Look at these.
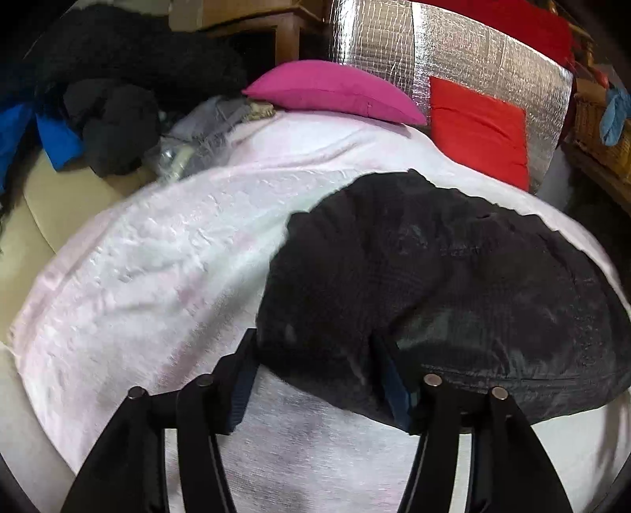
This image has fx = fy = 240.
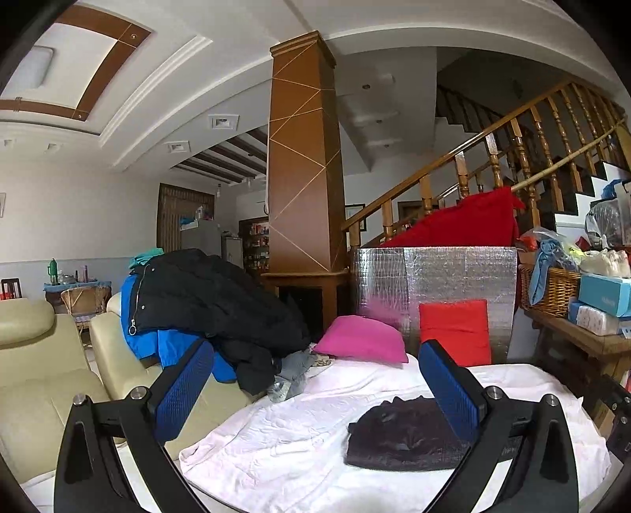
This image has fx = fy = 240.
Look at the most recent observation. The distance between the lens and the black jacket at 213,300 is seventy-two centimetres.
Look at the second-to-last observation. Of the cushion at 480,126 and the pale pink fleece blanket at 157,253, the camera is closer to the pale pink fleece blanket.
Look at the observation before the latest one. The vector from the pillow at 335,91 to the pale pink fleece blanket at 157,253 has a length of forty-four centimetres.
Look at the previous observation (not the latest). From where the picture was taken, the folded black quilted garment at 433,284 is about fifteen centimetres away.
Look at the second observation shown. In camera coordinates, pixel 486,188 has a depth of two hundred twenty-three centimetres.
